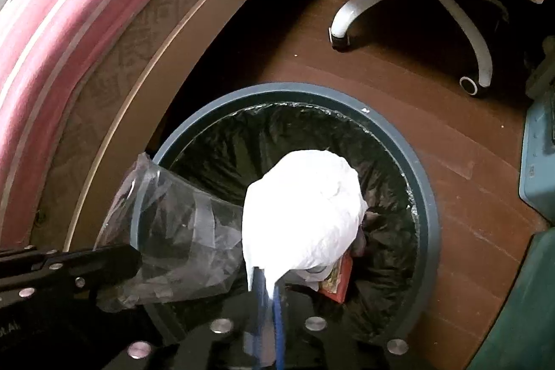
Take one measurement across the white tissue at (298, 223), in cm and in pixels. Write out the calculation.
Real size ≈ 5.6 cm
Edges: (269, 171), (322, 265)
Size in pixels = √((322 − 269)² + (265 − 171)²) = 108 px
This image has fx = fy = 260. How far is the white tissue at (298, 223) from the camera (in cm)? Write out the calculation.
Distance = focal length × real size ÷ size in pixels = 260 × 5.6 ÷ 108 = 13.5 cm
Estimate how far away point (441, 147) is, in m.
0.437
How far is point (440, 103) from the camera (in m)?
0.440
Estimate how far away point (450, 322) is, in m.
0.402
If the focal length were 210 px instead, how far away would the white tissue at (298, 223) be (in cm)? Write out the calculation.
Distance = focal length × real size ÷ size in pixels = 210 × 5.6 ÷ 108 = 10.9 cm
